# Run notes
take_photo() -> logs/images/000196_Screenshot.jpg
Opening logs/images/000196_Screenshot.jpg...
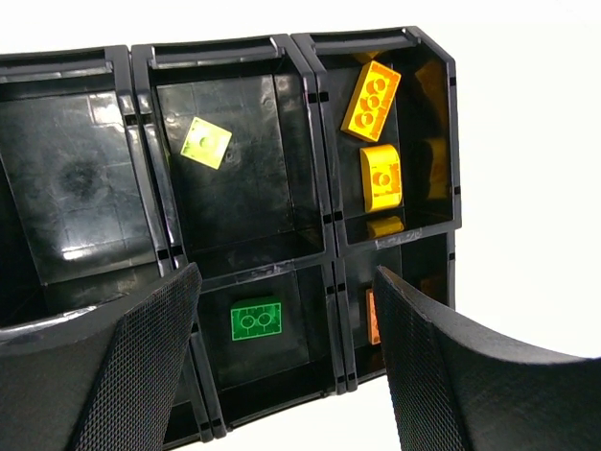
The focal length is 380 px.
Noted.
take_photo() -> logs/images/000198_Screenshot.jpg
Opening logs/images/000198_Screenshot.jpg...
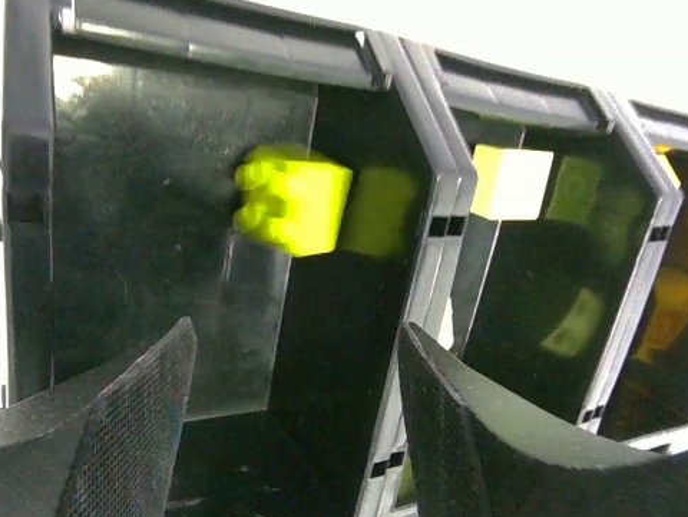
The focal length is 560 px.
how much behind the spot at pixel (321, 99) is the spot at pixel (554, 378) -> 5.6 cm
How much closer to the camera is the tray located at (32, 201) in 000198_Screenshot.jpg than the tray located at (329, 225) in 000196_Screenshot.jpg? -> 17.7 cm
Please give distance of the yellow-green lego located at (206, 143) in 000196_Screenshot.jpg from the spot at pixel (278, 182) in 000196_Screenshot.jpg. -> 7.8 cm
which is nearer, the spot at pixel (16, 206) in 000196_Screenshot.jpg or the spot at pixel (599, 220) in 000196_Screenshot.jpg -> the spot at pixel (16, 206) in 000196_Screenshot.jpg
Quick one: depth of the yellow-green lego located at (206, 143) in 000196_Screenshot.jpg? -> 30.2 cm
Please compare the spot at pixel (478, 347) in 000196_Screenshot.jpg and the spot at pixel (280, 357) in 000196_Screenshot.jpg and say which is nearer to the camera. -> the spot at pixel (478, 347) in 000196_Screenshot.jpg
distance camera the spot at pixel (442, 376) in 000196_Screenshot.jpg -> 7.8 cm
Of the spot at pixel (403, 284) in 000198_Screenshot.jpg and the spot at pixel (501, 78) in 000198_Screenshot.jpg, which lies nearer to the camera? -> the spot at pixel (403, 284) in 000198_Screenshot.jpg
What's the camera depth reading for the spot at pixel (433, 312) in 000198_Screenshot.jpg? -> 18.5 cm
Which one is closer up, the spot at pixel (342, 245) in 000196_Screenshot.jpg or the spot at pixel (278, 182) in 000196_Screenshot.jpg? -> the spot at pixel (342, 245) in 000196_Screenshot.jpg
